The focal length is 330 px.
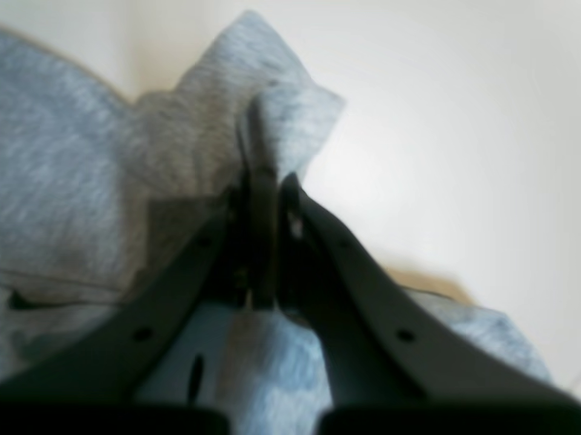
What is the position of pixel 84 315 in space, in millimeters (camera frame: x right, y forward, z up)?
(-87, 135, -42)

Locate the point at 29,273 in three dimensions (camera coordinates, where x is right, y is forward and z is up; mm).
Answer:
(-111, 135, -24)

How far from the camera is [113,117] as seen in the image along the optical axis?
0.13 m

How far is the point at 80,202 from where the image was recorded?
5.22 inches

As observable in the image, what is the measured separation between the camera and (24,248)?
0.13 m

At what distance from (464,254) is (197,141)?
137 millimetres

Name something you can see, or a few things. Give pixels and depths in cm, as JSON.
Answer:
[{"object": "T-shirt", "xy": [6, 151], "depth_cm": 12.9}]

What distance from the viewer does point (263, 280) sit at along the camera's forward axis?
9.9 centimetres

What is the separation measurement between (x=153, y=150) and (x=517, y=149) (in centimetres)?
17.0

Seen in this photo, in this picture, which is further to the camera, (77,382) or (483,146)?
(483,146)

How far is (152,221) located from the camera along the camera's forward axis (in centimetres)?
13.5

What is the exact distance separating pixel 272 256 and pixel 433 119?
11.4 cm

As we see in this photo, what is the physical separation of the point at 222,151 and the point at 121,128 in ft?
0.14

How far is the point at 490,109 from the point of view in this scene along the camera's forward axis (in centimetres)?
16.5

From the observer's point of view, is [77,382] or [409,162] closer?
[77,382]

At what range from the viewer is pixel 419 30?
16.0cm

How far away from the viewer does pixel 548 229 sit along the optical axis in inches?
6.72
